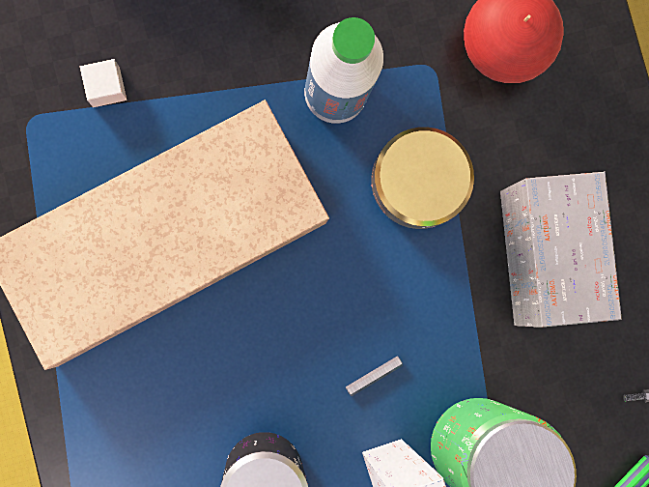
[request] Quick one: depth of the block seen at column 103, row 83, in meters? Answer in a sentence.
[reply] The camera is 0.797 m from the block seen at column 103, row 83.
[request] Give me the range from the camera to the box seen at column 155, row 235. In meters, please. Answer in a sentence.
[reply] Its depth is about 0.769 m.
[request] What's the depth to the bolt seen at column 639, row 396, in meters? Tell me briefly.
[reply] Close to 0.831 m.
[request] Checking: how far is the box seen at column 155, row 235 from the can seen at column 422, row 178, in meters? Tell me briefly.
[reply] Approximately 0.228 m.
[request] What's the 3D distance the bolt seen at column 639, row 396 to the block seen at column 103, row 83, in meters? Tell me briefly.
[reply] Straight line: 0.533 m.
[request] Please tell me the depth of the can seen at column 422, row 178 as seen from the camera. In meters, please. Tell me briefly.
[reply] Close to 0.803 m.
